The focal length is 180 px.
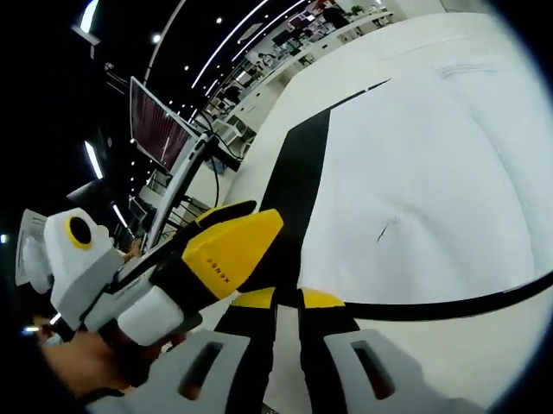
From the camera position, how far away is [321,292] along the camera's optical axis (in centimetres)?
10.6

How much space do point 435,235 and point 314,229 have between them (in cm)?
10.8

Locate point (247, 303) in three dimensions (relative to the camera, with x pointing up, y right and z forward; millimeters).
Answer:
(-48, -19, 86)

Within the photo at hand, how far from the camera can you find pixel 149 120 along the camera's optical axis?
12.83 inches

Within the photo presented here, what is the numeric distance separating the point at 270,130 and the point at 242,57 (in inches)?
233.99

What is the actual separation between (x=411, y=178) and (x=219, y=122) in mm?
3222

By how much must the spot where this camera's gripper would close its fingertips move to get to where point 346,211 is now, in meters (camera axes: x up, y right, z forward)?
(0.062, 0.051, 0.028)

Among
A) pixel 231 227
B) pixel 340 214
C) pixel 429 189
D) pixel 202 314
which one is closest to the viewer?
pixel 231 227

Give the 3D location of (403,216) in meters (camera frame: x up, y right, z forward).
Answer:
(-0.004, 0.084, 0.109)

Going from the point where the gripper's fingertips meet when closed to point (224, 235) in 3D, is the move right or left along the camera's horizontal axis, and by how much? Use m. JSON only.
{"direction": "left", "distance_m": 0.029}

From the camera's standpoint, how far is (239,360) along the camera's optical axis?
45mm

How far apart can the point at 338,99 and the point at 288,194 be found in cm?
21.5

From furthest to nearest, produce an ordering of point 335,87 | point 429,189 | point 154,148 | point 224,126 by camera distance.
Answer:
1. point 224,126
2. point 154,148
3. point 335,87
4. point 429,189

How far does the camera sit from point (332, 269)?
13.4 cm

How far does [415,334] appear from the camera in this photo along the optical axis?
0.223ft

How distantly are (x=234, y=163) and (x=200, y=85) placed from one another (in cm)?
587.7

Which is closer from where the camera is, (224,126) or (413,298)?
(413,298)

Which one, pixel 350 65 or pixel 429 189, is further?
pixel 350 65

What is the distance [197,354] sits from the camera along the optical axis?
4.3 cm

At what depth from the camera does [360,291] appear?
10.7cm

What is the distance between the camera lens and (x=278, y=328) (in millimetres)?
141

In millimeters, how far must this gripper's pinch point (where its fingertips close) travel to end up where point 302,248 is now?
53

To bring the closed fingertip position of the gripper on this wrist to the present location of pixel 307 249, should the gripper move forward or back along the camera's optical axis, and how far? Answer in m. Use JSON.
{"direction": "forward", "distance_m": 0.039}

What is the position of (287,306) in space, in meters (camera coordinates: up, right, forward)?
(-0.087, 0.003, 0.150)

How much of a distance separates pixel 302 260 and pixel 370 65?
422 mm

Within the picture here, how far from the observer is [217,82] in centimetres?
440.4

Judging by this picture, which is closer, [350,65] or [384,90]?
[384,90]
